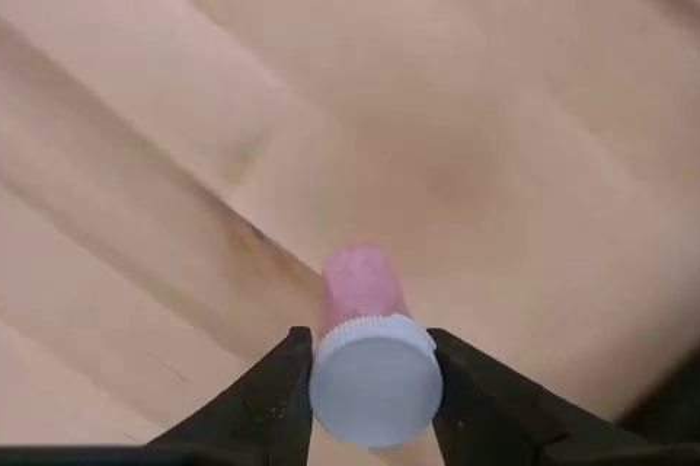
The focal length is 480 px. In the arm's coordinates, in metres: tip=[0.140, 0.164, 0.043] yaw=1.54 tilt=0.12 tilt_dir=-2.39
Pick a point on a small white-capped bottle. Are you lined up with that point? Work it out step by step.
Small white-capped bottle: at (374, 382)
Where the gripper would land: (376, 343)
Error right in the picture ≈ 0.000 m
Error up in the picture ≈ 0.004 m
Picture right, in the arm's axes = (cos(yaw), sin(yaw)) = (cos(1.54), sin(1.54)) = (0.031, 1.000)
Picture up, in the arm's axes = (-sin(yaw), cos(yaw)) = (-1.000, 0.031)
Move = error right × picture right + error up × picture up = 0.000 × (0.031, 1.000) + 0.004 × (-1.000, 0.031) = (-0.004, 0.000) m
New position = tip + move = (0.140, 0.164) + (-0.004, 0.000) = (0.136, 0.164) m
Length of the move = √((-0.004)² + 0.000²) = 0.004 m
Lined up (within 0.02 m)? 0.004 < 0.02, so yes
